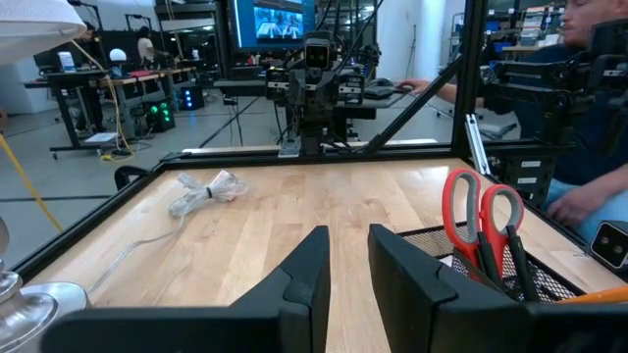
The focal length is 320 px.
Input: where's the organizer located at column 556, row 289 from the tool tip, lateral vertical and depth
Measure in centimeters.
Output: Right: 25.7 centimeters, down: 17.9 centimeters, forward: 19.1 centimeters.
